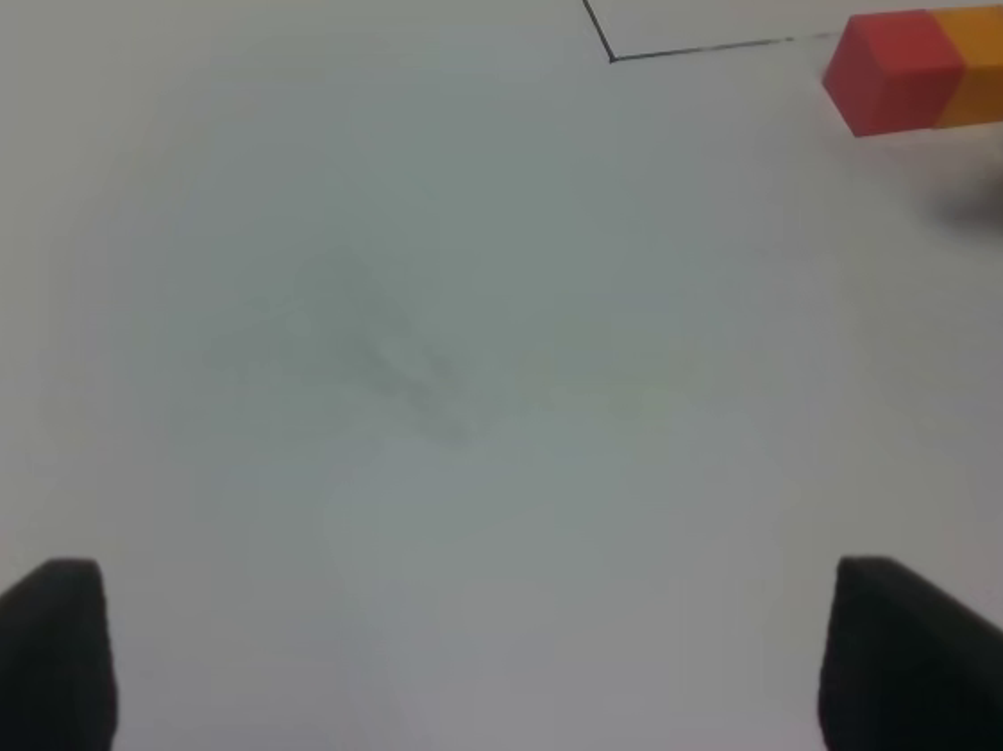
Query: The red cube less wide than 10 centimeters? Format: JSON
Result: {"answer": true}
